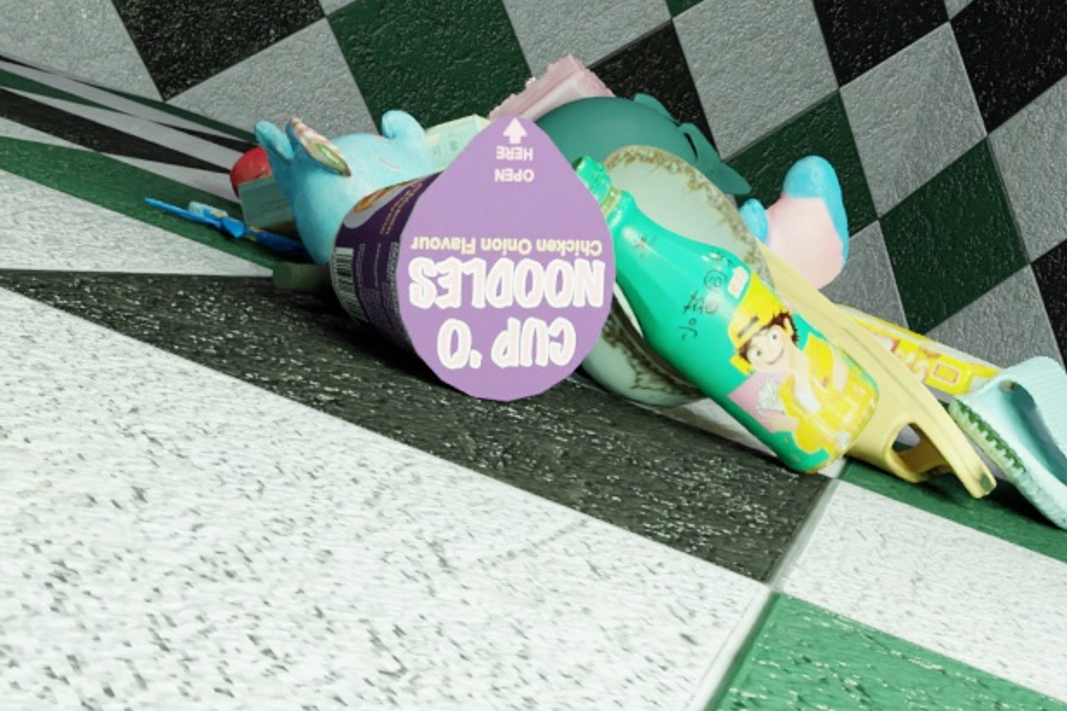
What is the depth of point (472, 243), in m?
0.752
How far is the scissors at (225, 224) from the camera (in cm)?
110.9
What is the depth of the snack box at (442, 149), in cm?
119.9
